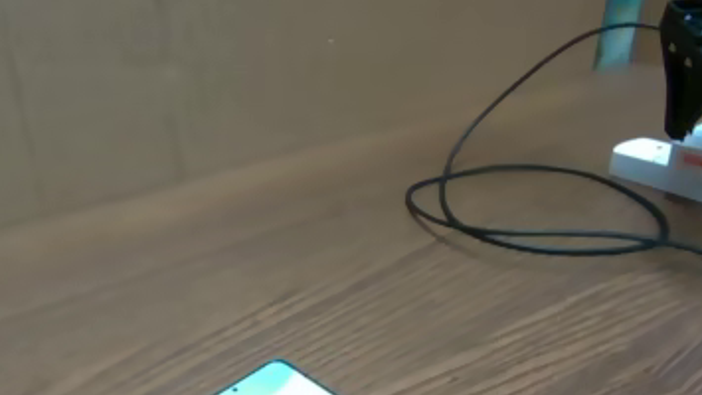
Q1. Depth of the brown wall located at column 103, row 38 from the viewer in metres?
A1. 0.577m

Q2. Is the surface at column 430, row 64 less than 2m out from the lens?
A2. yes

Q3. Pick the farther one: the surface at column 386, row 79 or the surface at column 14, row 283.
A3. the surface at column 386, row 79

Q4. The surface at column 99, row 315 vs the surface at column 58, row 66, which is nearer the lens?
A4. the surface at column 99, row 315

